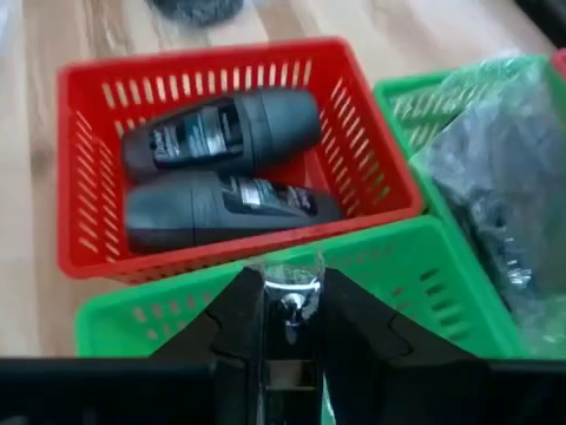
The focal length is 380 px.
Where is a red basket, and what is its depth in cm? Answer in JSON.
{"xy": [117, 92], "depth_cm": 20.4}
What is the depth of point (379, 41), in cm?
29.7
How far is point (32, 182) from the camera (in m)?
0.222
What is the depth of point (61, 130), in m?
0.172
